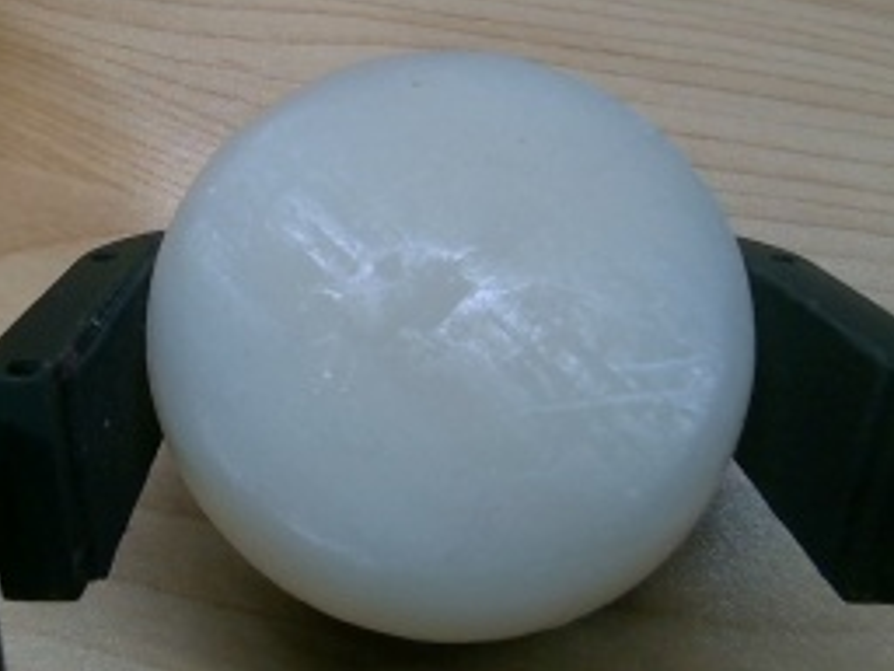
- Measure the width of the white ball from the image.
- 5.9 centimeters or so.
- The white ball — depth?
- Roughly 7.0 centimeters.
